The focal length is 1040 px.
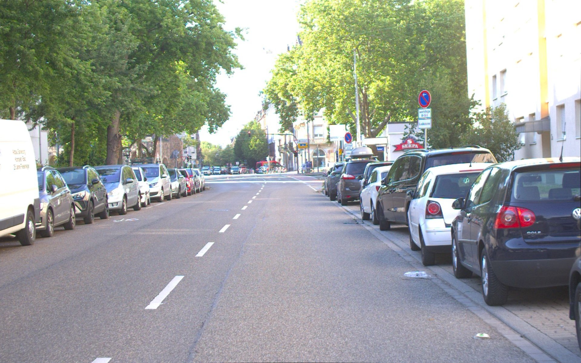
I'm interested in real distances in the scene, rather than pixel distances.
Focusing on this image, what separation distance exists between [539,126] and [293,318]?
34.1 m

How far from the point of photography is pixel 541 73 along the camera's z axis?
47486mm

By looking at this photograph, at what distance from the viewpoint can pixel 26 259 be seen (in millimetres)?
16144

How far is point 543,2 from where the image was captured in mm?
45155

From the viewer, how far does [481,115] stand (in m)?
57.1

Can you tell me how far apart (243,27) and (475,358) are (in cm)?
5478

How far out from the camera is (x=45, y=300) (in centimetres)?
1120

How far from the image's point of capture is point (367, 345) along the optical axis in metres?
8.55

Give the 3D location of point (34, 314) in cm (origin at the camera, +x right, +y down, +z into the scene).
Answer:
(-247, 132, 1007)

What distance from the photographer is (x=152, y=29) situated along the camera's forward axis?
2283 inches

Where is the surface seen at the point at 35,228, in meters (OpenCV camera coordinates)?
(-4.90, 0.98, 20.10)

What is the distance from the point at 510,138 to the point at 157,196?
54.2 ft

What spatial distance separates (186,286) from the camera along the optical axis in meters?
12.5

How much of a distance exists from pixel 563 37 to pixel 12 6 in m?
21.1

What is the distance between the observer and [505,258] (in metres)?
10.2

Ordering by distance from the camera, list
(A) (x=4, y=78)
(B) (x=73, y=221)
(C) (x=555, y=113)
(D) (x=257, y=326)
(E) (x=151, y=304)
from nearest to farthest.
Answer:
(D) (x=257, y=326), (E) (x=151, y=304), (B) (x=73, y=221), (A) (x=4, y=78), (C) (x=555, y=113)

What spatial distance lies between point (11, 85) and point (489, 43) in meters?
37.6

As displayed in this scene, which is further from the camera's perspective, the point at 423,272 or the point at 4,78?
the point at 4,78

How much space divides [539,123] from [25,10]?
67.9 feet

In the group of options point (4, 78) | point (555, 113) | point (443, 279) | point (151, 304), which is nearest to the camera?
point (151, 304)

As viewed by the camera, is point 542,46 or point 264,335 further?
point 542,46

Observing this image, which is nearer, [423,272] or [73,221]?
[423,272]

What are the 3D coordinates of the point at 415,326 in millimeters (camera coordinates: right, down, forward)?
(1156, 1355, 9485)
